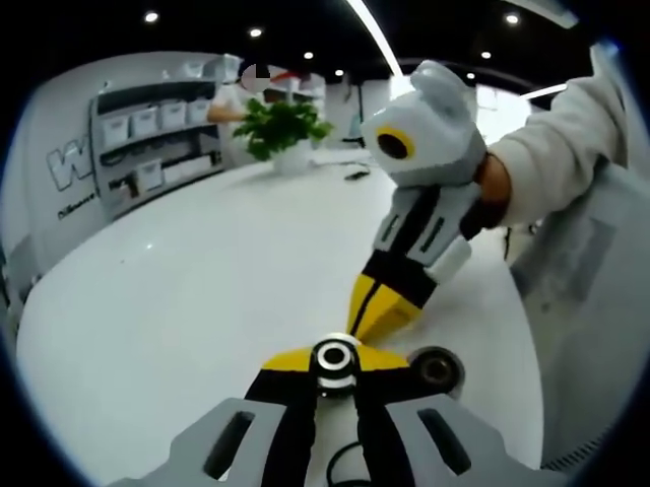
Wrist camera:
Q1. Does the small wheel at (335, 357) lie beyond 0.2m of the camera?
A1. no

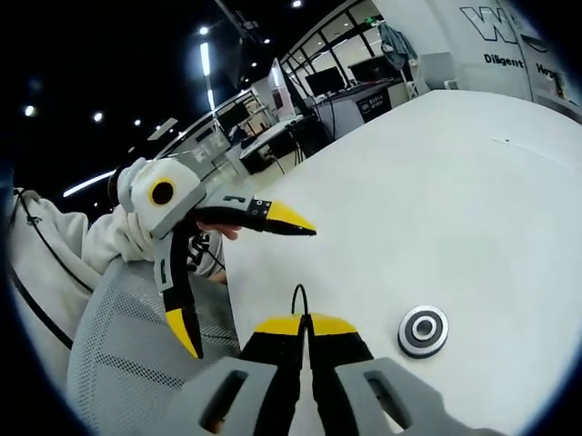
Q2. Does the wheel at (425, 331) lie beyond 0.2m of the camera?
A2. no

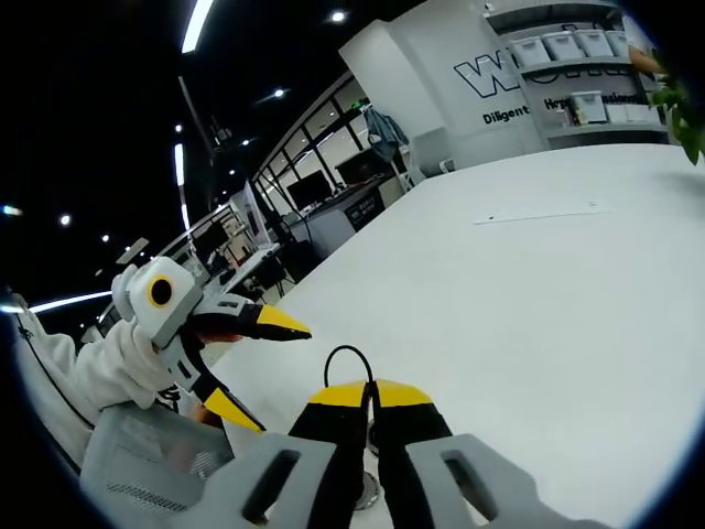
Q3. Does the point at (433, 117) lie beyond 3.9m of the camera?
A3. no

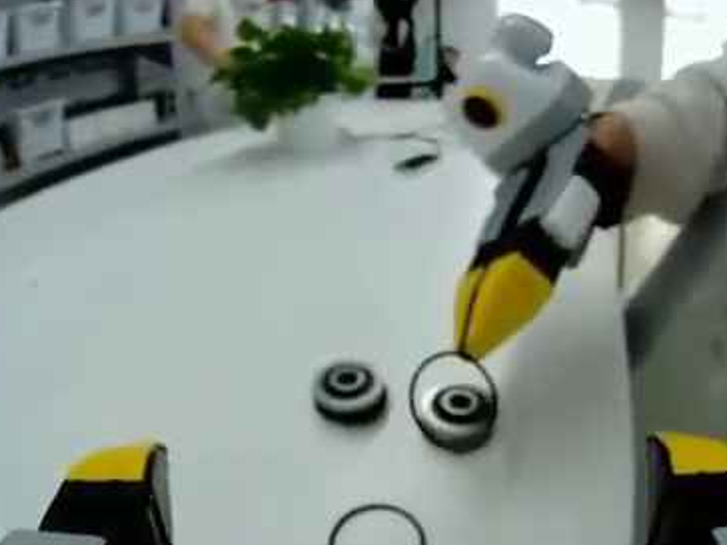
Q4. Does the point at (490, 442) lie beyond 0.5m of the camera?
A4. no

